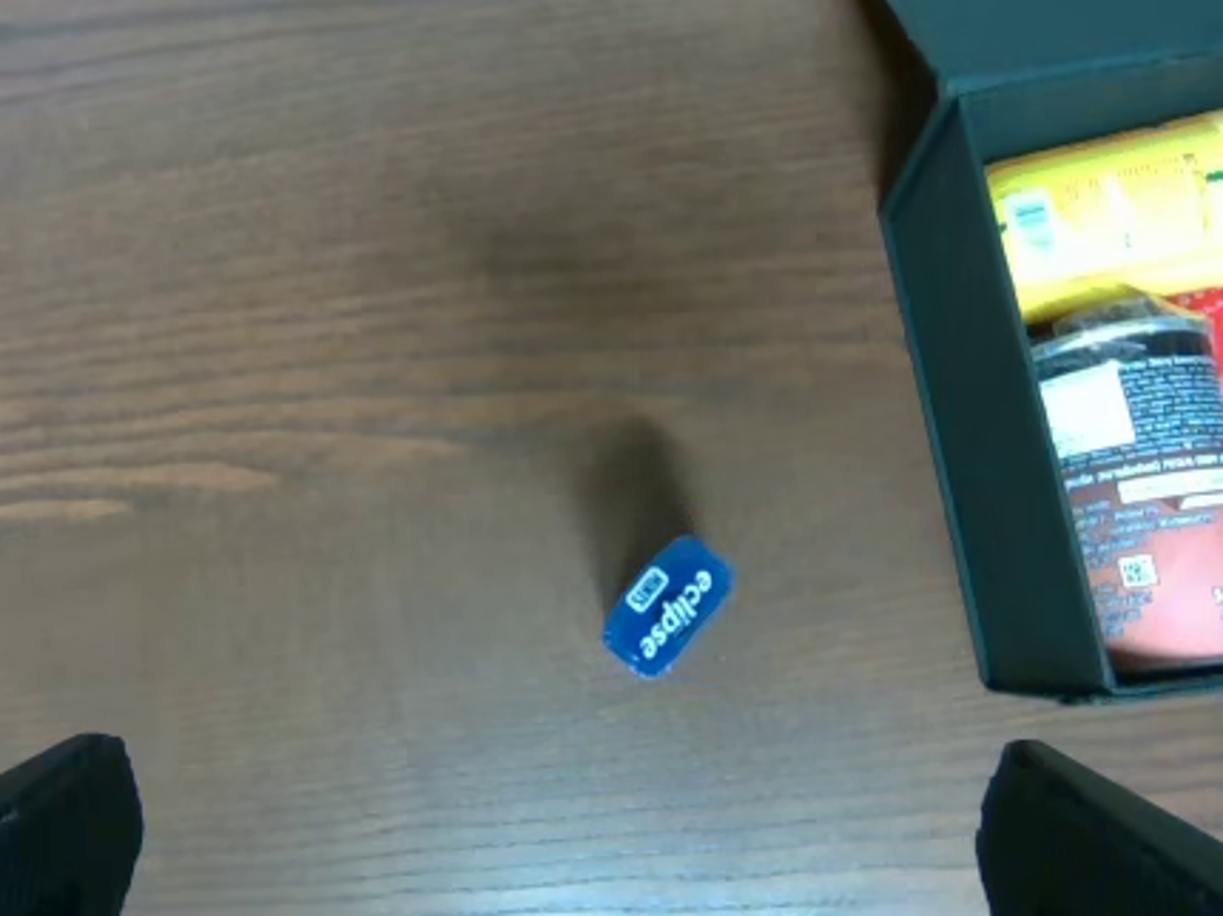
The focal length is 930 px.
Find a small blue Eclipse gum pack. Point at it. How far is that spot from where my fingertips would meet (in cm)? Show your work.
Where the fingertips would meet: at (540, 788), depth ≈ 9.5 cm
Small blue Eclipse gum pack: at (672, 601), depth ≈ 25.4 cm
Forward = object depth - fingertip depth = 25.4 - 9.5 = 15.9 cm
Right of the fingertips ≈ 3.5 cm
Down from the fingertips ≈ 0.5 cm
Total distance = sqrt(forward^2 + right^2 + down^2) = sqrt(15.9^2 + 3.5^2 + 0.5^2) = 16.3 cm
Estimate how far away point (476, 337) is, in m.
0.359
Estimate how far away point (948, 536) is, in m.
0.328
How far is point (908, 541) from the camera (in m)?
0.329
